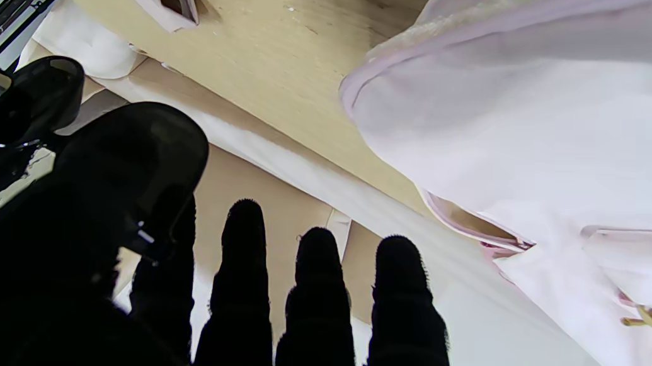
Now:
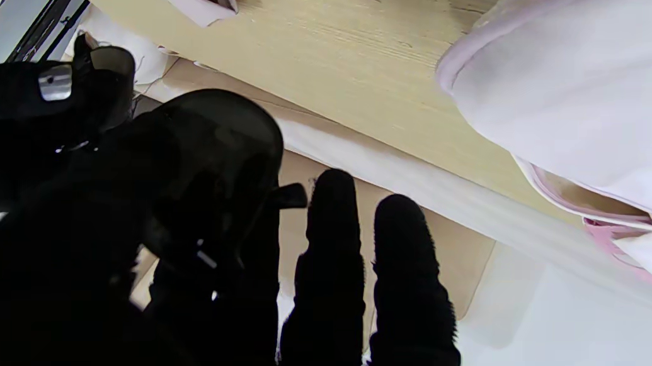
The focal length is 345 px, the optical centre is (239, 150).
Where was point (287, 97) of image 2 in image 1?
[245, 108]
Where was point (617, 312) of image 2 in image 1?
[504, 325]
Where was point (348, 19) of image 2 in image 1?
[292, 44]
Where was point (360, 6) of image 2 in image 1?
[301, 35]
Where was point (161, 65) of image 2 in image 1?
[129, 62]
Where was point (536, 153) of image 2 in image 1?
[420, 177]
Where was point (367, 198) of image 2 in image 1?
[307, 209]
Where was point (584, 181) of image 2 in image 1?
[466, 206]
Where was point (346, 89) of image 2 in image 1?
[295, 106]
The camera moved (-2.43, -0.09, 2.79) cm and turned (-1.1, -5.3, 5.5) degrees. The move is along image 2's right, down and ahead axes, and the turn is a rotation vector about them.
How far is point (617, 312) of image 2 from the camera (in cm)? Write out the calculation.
Match in image 1: (504, 325)
Lens distortion: too large to triangulate
Estimated depth: about 35.5 cm
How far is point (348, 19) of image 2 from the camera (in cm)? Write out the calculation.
Match in image 1: (292, 44)
Lens distortion: small
Corrected for the turn = (292, 44) rotated by (1.1, 5.3, -5.5) degrees = (315, 29)
Shift in x = 315 - 348 = -33 px
Pixels from centre = 315 - 239 = 76 px
Depth = (focal length * move right - pixels from centre * move ahead) / shift = (345 * (-2.43) - 76 * 2.79) / (-33) = (-838.35 - 212.04) / (-33) = -1050.39 / (-33) = 31.8 cm
